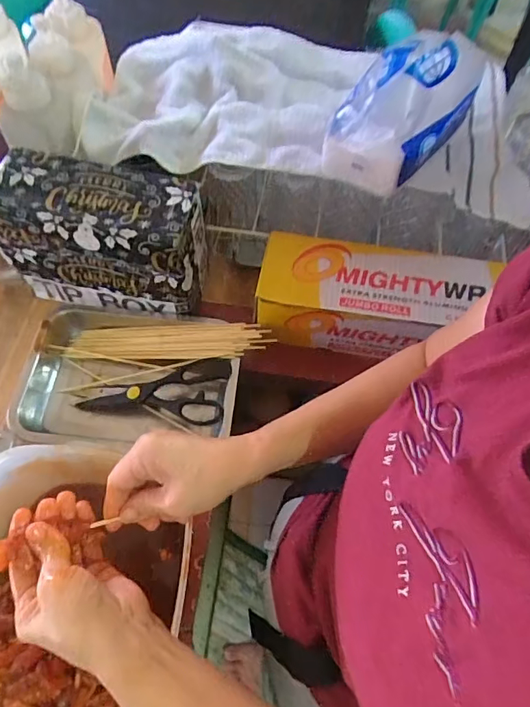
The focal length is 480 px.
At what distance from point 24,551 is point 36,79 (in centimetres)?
57.0

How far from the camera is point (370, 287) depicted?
1.909 feet

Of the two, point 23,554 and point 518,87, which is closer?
point 23,554

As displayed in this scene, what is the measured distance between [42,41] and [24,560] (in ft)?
2.04

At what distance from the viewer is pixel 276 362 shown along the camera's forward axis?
2.097 ft

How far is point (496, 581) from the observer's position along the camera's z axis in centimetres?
21.1

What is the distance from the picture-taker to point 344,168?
55.2 cm

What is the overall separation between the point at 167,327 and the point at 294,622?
37.5 centimetres

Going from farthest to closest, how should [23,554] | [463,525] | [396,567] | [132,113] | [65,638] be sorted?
[132,113]
[23,554]
[65,638]
[396,567]
[463,525]

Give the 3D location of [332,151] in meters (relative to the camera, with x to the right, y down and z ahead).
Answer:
(0.077, -0.230, 0.543)

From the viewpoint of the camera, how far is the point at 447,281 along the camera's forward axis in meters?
0.59

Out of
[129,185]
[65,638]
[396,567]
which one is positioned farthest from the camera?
[129,185]

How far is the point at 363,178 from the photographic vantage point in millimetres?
541

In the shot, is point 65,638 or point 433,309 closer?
point 65,638

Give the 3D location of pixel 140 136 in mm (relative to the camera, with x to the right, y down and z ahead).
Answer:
(-154, -267, 587)

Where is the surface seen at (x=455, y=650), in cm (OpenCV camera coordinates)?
(8.8, 13.7, 22.1)

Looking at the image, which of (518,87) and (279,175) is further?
(518,87)

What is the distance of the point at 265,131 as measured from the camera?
604mm

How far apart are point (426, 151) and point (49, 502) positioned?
51.5 cm

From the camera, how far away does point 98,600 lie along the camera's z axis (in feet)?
1.07

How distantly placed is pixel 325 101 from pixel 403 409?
0.52 meters

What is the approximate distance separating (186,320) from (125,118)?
0.30m

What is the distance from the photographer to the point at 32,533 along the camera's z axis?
360 mm
